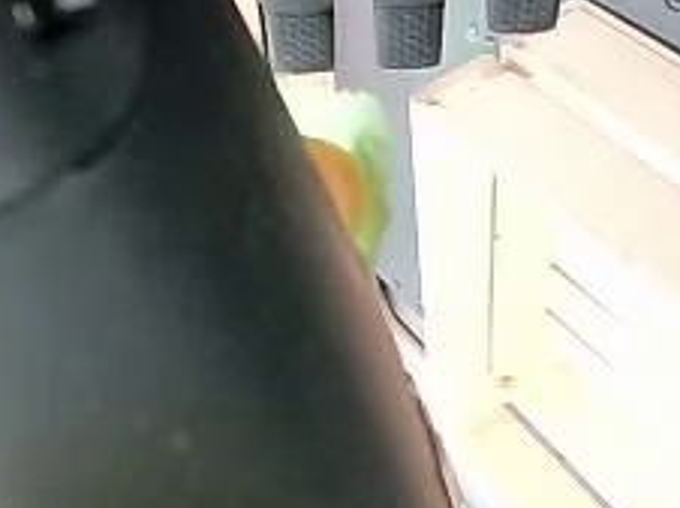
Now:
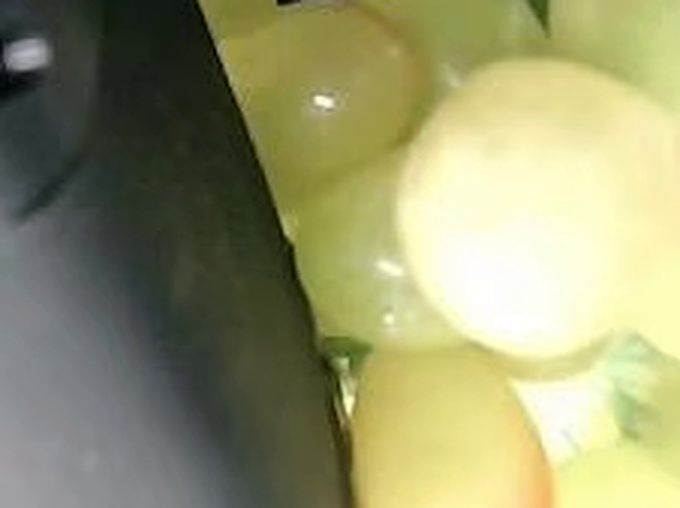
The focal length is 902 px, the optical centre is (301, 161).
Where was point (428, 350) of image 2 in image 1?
out of view
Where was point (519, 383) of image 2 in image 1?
out of view
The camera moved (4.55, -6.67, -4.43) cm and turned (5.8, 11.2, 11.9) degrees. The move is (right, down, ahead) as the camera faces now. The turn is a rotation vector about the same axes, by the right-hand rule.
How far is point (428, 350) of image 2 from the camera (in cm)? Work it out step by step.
In image 1: out of view, so can't triangulate
Depth by eye ≈ 8.7 cm
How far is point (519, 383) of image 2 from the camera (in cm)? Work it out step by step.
In image 1: out of view, so can't triangulate
Depth by eye ≈ 9.0 cm
